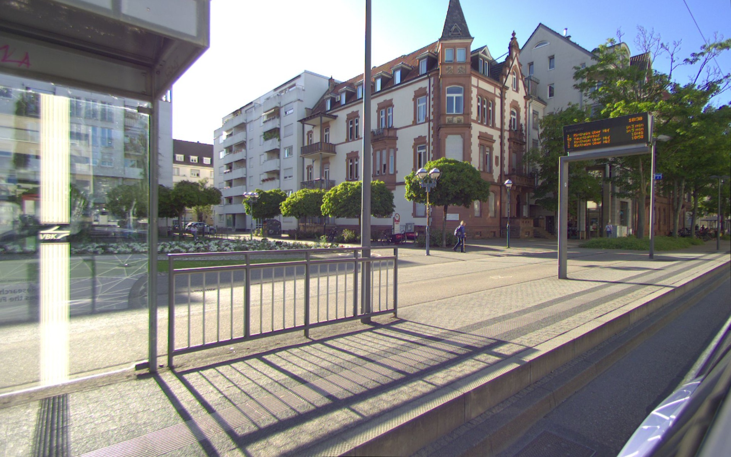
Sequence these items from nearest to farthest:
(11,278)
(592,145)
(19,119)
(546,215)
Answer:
(592,145) → (11,278) → (546,215) → (19,119)

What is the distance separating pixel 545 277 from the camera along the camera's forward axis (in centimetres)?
880

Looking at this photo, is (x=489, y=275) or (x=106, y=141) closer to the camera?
(x=489, y=275)

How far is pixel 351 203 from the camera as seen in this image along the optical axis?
26591mm

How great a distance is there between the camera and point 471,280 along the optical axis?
851 centimetres

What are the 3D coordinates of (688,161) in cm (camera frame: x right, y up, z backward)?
(2259, 414, -2599)

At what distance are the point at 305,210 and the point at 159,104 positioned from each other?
30158 millimetres

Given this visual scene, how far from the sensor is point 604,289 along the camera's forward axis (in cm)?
680

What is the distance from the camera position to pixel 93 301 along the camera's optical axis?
7217 millimetres

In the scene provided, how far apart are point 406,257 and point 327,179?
28910mm

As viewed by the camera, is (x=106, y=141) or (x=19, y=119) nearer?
(x=19, y=119)

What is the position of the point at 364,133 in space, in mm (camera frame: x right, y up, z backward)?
(52, 1131, -4915)

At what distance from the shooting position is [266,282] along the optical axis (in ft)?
32.4

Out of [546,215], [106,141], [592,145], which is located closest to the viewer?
[592,145]

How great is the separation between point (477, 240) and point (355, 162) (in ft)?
54.9

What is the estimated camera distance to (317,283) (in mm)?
8951

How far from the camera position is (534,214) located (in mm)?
40749

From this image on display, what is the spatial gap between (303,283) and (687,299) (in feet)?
24.9

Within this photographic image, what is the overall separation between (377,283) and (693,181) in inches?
1405

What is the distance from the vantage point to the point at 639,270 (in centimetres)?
961

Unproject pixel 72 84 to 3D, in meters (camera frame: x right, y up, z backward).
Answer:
(-2.19, 1.02, -2.88)

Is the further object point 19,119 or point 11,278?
point 19,119

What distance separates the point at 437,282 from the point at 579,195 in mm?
29241
